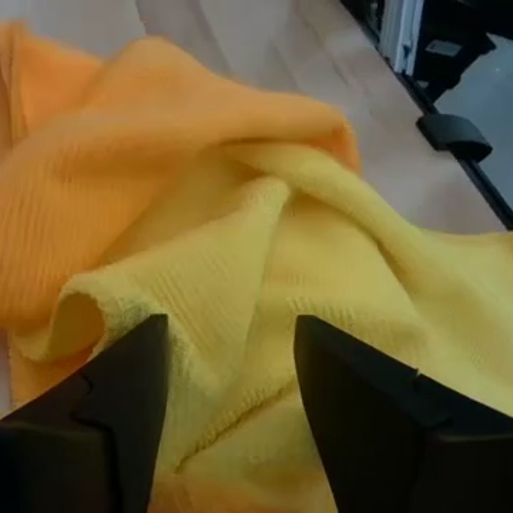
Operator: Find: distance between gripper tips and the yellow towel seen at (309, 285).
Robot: 3.7 centimeters
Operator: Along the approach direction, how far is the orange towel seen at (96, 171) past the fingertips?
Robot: 2.9 centimeters
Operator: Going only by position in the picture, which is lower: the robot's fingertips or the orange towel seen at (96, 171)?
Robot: The robot's fingertips
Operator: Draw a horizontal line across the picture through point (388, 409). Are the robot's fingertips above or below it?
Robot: Above
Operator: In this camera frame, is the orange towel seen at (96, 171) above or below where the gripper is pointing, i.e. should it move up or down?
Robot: Up
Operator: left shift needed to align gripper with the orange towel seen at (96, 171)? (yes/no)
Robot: Yes
